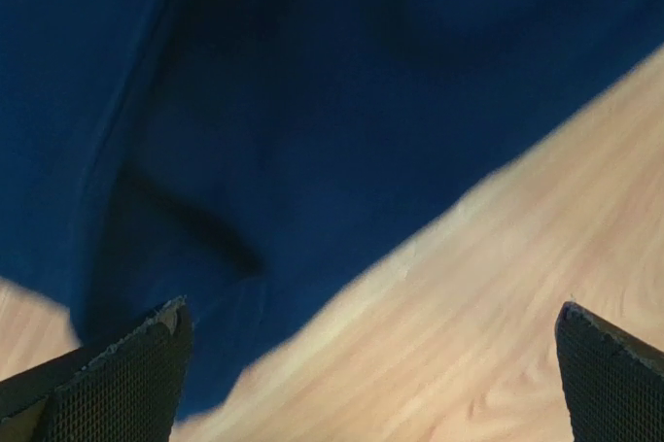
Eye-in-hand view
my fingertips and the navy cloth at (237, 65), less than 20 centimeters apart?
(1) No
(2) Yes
2

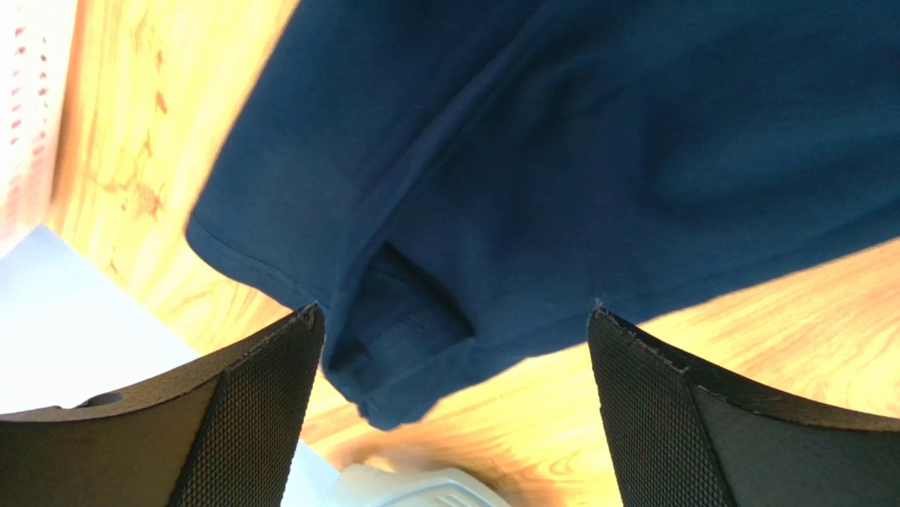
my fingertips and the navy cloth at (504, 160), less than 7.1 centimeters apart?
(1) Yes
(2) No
1

